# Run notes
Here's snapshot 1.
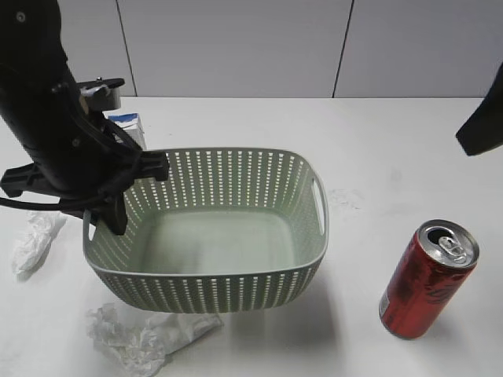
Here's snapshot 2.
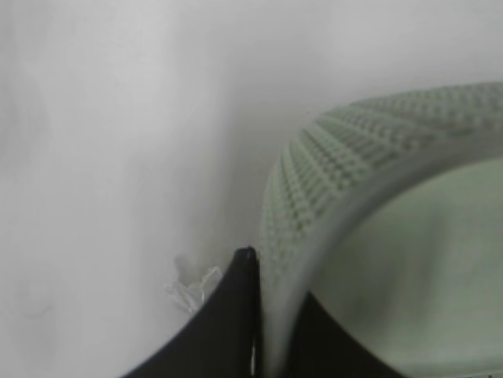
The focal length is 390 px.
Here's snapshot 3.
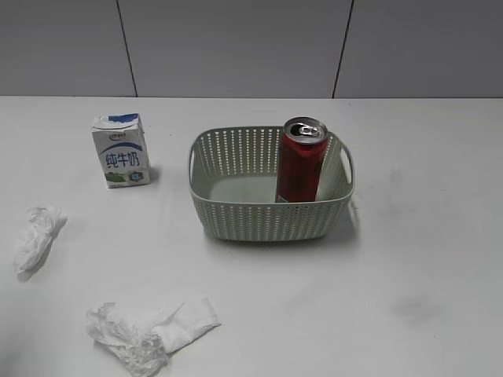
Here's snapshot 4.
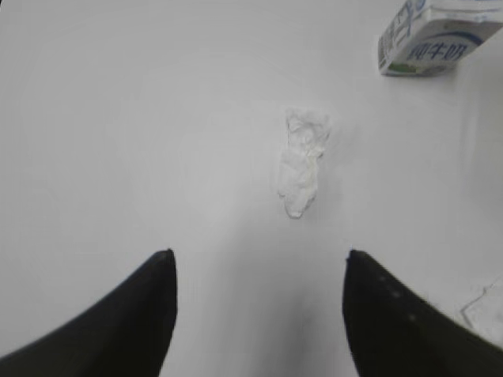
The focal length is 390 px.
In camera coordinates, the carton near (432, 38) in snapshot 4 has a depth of 31.0 cm.
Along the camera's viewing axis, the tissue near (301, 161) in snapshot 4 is 35.0 cm out.
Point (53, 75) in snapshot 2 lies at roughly 19.3 cm from the camera.
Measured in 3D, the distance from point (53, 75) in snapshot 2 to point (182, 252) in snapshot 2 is 11.7 cm.
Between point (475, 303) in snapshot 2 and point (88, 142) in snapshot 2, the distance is 19.9 cm.
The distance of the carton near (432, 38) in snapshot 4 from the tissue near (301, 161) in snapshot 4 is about 14.4 cm.
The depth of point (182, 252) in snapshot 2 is 23.1 cm.
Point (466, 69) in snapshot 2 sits 21.4 cm from the camera.
